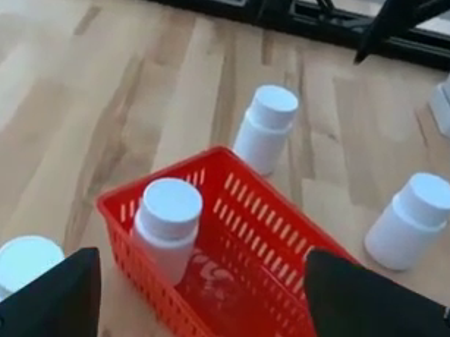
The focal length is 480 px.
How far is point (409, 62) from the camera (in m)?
0.620
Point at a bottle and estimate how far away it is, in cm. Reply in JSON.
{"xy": [273, 107], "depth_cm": 37.2}
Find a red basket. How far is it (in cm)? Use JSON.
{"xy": [235, 308], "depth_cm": 31.8}
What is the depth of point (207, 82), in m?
0.512
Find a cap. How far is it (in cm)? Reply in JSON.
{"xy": [173, 202], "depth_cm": 28.0}
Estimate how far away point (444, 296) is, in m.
0.356
